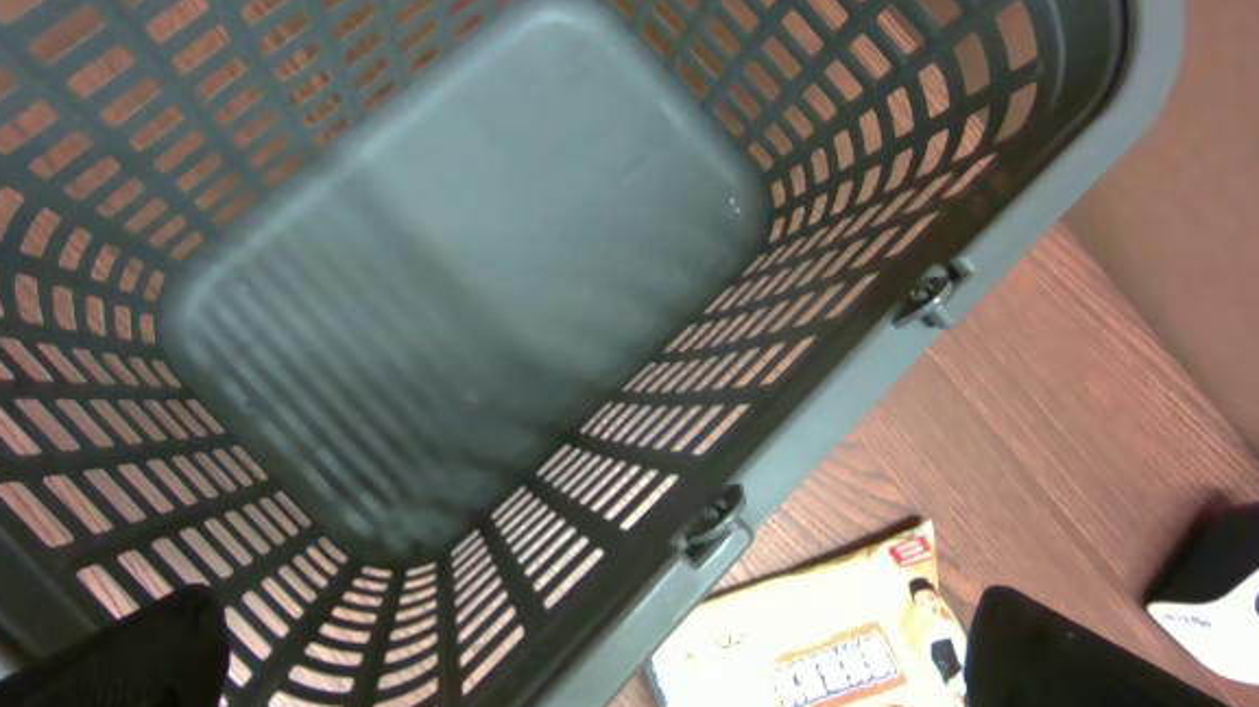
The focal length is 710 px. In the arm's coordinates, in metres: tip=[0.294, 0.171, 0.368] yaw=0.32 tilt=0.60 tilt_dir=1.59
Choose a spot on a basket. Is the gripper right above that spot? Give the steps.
Basket: at (415, 282)
Spot straight below the gripper: (472, 493)
Error right in the picture ≈ -0.038 m
Error up in the picture ≈ 0.132 m
Picture right, in the arm's axes = (cos(yaw), sin(yaw)) = (cos(0.32), sin(0.32)) = (0.949, 0.315)
Picture up, in the arm's axes = (-sin(yaw), cos(yaw)) = (-0.315, 0.949)
Move = error right × picture right + error up × picture up = -0.038 × (0.949, 0.315) + 0.132 × (-0.315, 0.949) = (-0.078, 0.113) m
Target = tip + move = (0.294, 0.171) + (-0.078, 0.113) = (0.216, 0.284) m
Length of the move = √((-0.078)² + 0.113²) = 0.137 m
Lined up (within 0.02 m)? 0.137 ≥ 0.02, so no
